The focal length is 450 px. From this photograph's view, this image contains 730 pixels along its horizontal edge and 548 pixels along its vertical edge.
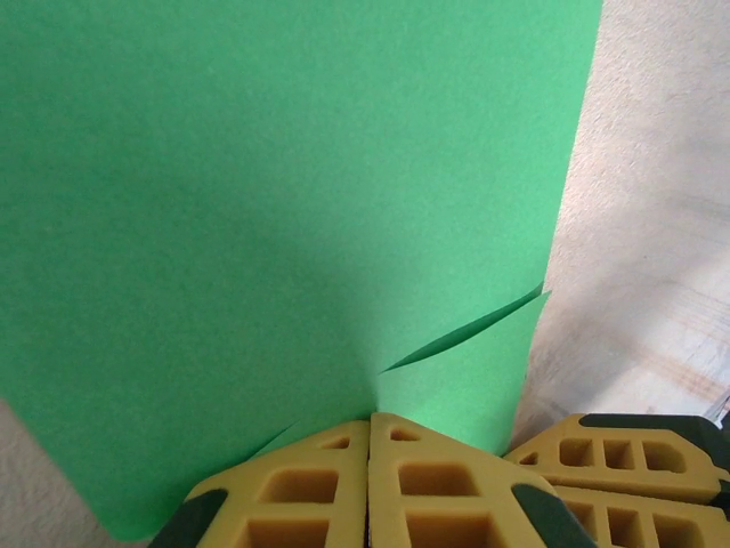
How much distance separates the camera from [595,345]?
16.1 centimetres

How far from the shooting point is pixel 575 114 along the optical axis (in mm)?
92

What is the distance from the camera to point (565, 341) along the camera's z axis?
0.14 metres

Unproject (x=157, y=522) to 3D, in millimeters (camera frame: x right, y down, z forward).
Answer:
(-32, 40, 69)

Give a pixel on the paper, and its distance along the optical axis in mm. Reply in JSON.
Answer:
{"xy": [284, 207], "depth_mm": 61}

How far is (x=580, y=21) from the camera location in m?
0.08

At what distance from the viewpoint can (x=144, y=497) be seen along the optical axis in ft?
0.22

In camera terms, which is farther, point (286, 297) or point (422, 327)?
point (422, 327)

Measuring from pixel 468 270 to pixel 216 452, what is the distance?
2.28 inches

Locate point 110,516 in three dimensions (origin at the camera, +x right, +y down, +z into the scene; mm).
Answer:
(-36, 35, 63)

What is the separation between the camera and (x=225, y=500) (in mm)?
61

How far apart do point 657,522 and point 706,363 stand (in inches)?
11.58

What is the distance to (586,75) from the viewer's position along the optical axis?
0.291 feet

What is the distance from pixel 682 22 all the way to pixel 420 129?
3.24 inches

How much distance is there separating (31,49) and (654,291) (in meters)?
0.20

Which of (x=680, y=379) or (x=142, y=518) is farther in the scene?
(x=680, y=379)

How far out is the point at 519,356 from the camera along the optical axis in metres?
0.12

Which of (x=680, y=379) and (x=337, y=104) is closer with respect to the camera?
(x=337, y=104)
